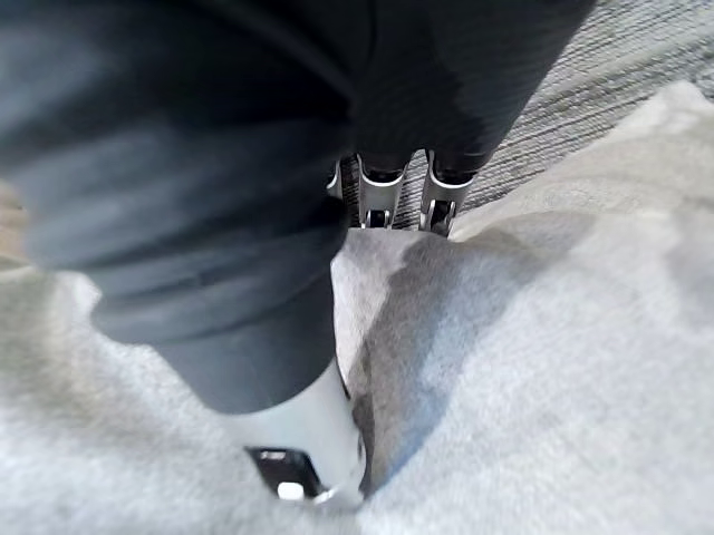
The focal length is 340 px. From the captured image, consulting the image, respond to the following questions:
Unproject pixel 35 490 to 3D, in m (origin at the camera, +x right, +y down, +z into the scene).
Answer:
(-0.087, 0.059, 0.092)

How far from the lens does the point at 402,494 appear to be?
8.3cm

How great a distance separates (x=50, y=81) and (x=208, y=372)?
4.8 centimetres

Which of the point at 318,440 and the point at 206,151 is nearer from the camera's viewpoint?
the point at 206,151

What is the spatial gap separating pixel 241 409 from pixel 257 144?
2.02 inches

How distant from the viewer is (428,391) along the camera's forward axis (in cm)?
8.8

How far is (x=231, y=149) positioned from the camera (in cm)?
4.6

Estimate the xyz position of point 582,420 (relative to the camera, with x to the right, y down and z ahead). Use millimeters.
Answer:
(59, 35, 85)

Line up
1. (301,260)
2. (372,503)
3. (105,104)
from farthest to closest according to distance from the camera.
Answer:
(372,503), (301,260), (105,104)

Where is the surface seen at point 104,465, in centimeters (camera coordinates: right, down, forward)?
(-6.8, 5.2, 9.4)

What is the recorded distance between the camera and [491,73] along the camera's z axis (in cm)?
6.6

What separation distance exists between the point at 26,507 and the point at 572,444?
145 mm

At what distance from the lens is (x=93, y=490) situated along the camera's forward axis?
0.091 meters

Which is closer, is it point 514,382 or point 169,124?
point 169,124

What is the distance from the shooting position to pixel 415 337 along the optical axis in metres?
0.092

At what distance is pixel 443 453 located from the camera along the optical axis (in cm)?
8.4

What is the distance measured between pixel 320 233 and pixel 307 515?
0.239 feet

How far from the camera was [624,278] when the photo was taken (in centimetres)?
11.3

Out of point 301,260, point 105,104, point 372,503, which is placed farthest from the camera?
point 372,503

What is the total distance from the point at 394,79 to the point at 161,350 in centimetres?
6.8

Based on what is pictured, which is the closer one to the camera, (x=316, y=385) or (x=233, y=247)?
(x=233, y=247)

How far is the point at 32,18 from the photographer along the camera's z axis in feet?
0.108

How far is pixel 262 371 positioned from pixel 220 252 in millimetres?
27
